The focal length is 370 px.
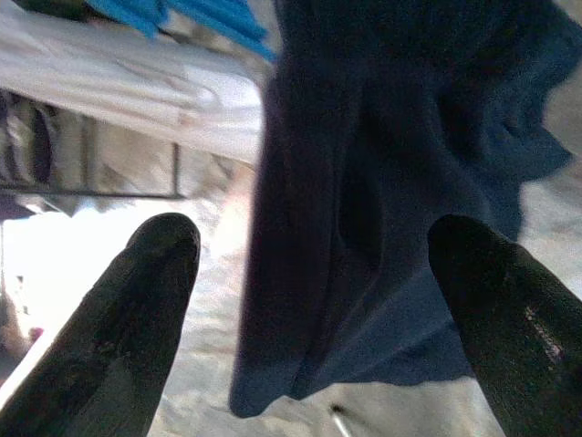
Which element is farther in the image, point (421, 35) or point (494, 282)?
point (421, 35)

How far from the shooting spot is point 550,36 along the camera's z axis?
11.6 centimetres

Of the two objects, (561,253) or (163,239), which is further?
(561,253)

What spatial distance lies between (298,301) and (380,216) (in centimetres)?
3.3

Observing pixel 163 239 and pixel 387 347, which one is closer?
pixel 163 239

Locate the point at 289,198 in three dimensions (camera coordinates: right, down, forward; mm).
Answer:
(0, -5, 93)

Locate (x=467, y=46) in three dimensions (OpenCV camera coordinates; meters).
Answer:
(0.054, -0.053, 0.111)

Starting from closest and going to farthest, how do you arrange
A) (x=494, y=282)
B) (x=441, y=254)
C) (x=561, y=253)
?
(x=494, y=282), (x=441, y=254), (x=561, y=253)

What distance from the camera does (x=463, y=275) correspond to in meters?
0.08

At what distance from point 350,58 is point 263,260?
0.06m

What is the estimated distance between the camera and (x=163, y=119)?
0.78m

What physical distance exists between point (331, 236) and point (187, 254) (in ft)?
0.12

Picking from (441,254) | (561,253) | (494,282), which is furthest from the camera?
(561,253)

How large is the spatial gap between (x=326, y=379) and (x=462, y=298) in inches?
1.79

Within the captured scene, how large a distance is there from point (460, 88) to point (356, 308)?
0.08 m

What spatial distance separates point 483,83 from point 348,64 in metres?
0.05

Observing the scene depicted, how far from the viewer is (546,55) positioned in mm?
118

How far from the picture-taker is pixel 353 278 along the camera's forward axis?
10.1 cm

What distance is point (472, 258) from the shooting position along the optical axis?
7.8 centimetres

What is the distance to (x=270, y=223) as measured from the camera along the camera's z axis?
9.4 cm

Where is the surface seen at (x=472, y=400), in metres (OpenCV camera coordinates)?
(0.371, 0.371, 0.747)

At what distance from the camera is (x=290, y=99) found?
3.72 inches

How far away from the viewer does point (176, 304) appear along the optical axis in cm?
8.5
